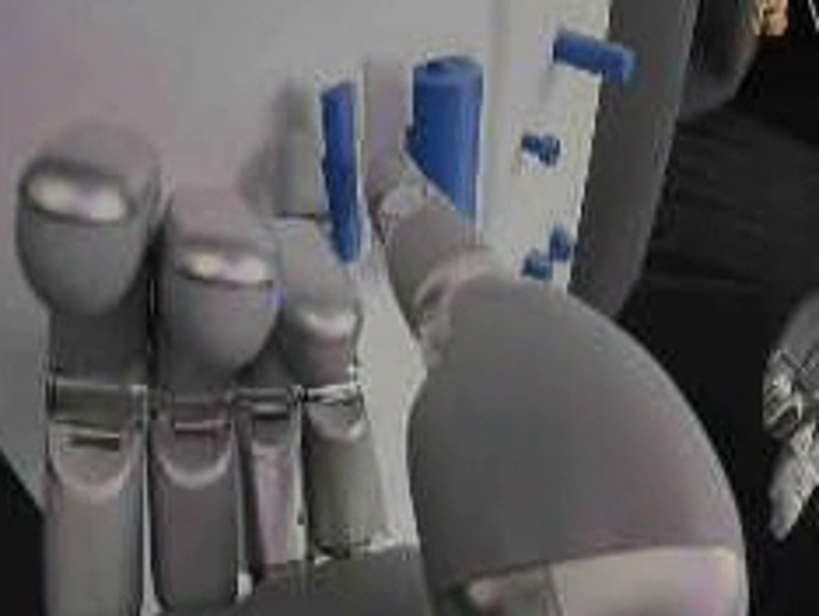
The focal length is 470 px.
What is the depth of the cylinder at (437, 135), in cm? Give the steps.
Real size ~ 2.5 cm
Opposite edges: (410, 134), (480, 138)
Size in pixels = sqrt((480 - 410)**2 + (138 - 134)**2) = 70 px
Distance = focal length * real size / size in pixels = 470 * 2.5 / 70 = 16.8 cm
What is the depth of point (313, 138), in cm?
14.9
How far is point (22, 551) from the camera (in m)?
0.12
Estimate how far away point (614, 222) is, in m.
0.49
